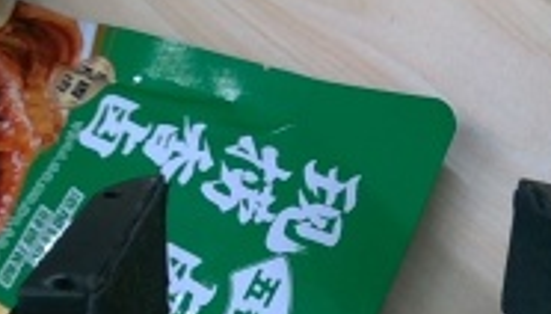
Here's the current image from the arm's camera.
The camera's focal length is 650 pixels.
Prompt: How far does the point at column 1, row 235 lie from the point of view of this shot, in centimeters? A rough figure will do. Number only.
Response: 21

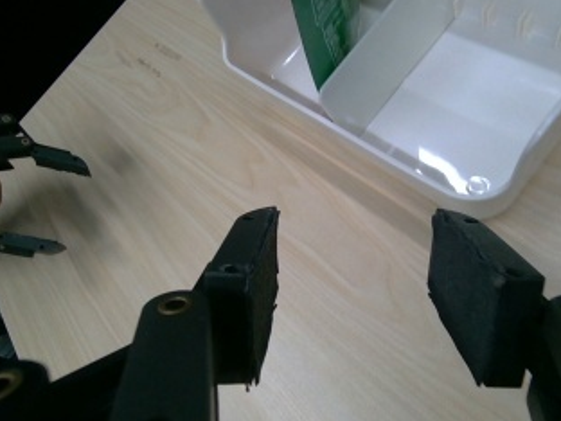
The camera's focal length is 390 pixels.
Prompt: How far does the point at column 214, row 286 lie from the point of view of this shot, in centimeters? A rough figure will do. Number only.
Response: 7

